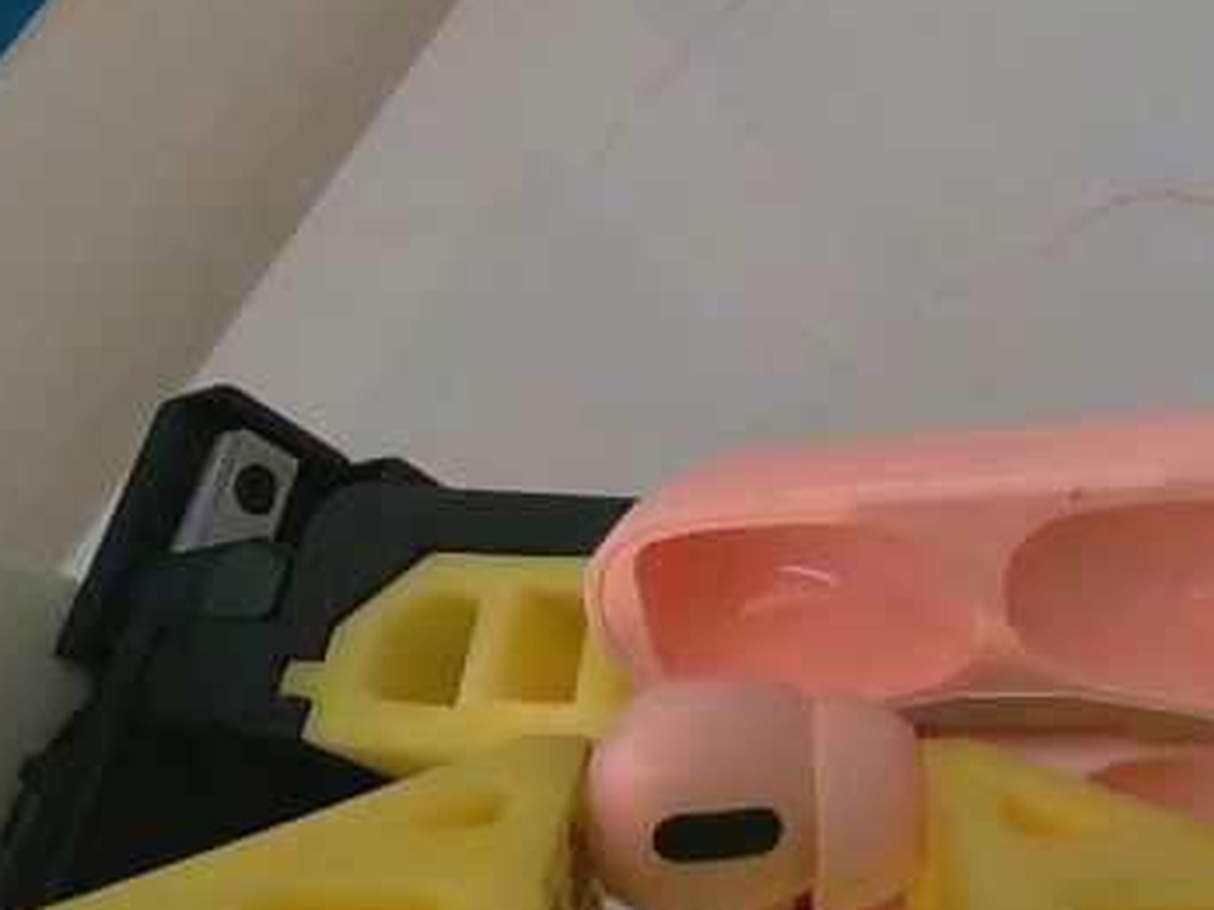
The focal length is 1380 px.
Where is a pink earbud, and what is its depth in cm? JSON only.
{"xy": [753, 796], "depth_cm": 8.0}
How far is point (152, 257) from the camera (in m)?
0.661
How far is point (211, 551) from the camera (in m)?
0.140
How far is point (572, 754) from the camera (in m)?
0.087
